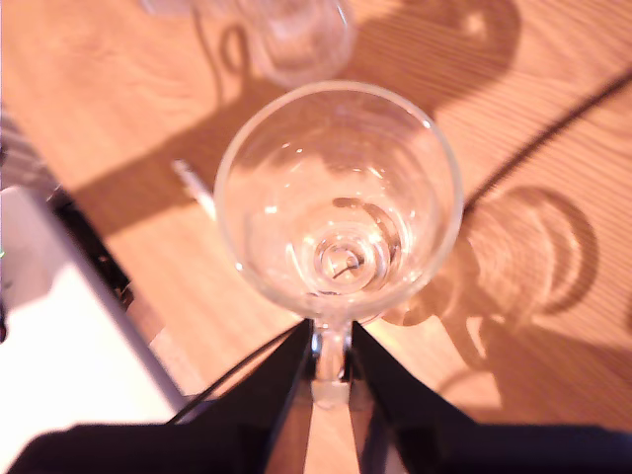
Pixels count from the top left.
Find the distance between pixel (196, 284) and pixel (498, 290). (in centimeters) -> Best guess: 19.5 cm.
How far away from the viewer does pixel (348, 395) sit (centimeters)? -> About 11.4 cm.
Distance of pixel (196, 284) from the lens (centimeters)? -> Estimated at 31.1 cm.
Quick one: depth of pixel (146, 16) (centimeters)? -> It's about 37.1 cm away.
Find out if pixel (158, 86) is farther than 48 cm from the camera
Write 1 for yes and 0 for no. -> 0
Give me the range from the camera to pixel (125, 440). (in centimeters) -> It's roughly 5.5 cm from the lens.
